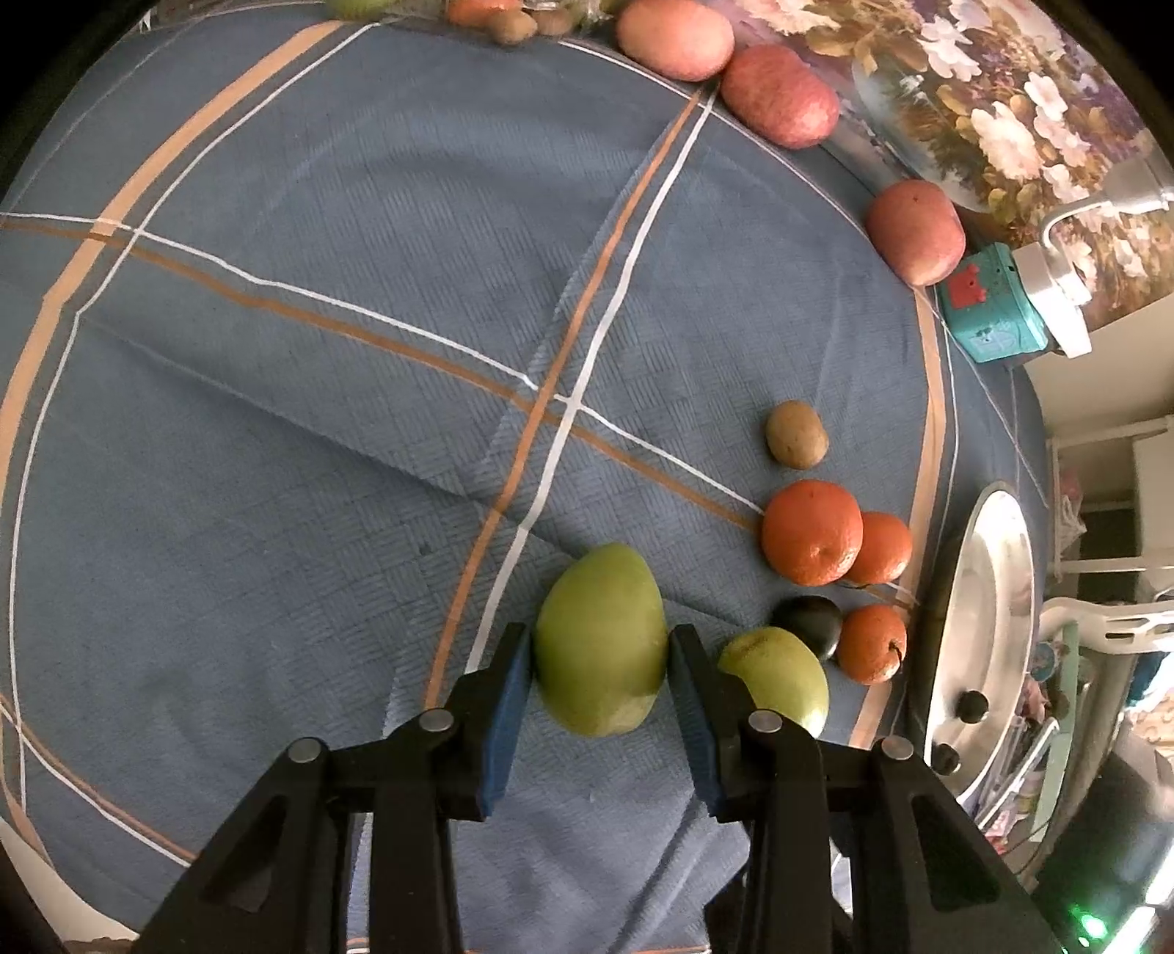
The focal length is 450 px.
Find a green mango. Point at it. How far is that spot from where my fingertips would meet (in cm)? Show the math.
Where the fingertips would meet: at (592, 632), depth: about 13.1 cm
Green mango: at (600, 649), depth: about 11.1 cm
Forward = object depth - fingertip depth = 11.1 - 13.1 = -2.0 cm
Right of the fingertips: about 0.2 cm
Down from the fingertips: about -0.1 cm
Total distance = sqrt(forward^2 + right^2 + down^2) = sqrt((-2.0)^2 + 0.2^2 + (-0.1)^2) = 2.0 cm
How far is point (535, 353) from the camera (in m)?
0.138
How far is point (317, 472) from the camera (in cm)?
11.3
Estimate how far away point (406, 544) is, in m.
0.121
